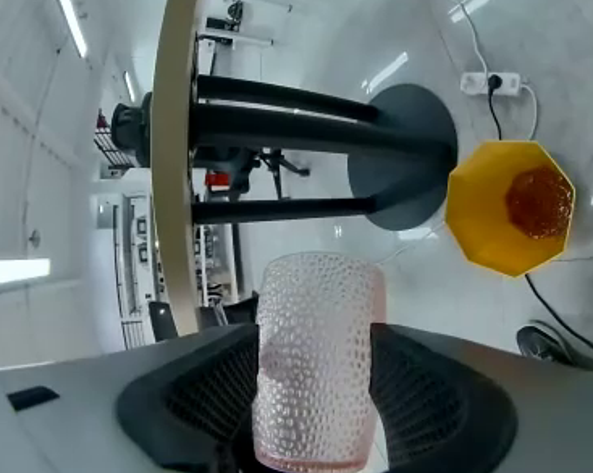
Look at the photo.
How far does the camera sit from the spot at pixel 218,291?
Around 165.0 in.
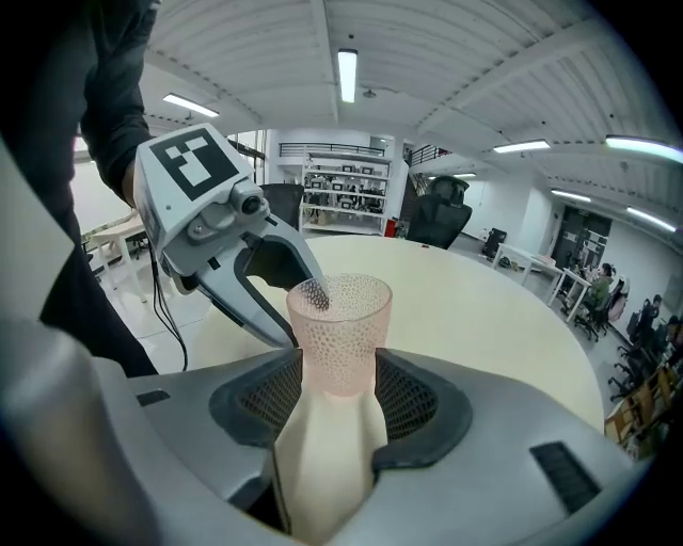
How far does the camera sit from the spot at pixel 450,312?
Around 12.2 in.
